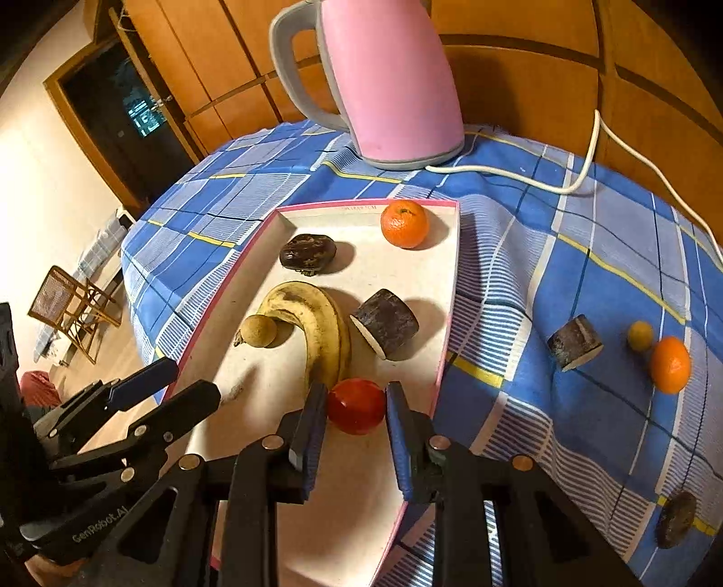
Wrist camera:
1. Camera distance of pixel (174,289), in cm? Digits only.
29.9
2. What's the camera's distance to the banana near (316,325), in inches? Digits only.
6.8
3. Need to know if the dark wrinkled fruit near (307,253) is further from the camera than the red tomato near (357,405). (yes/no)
yes
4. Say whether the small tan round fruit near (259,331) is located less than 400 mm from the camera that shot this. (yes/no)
yes
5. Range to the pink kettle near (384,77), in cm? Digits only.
20.2
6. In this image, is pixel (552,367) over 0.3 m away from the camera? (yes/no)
no
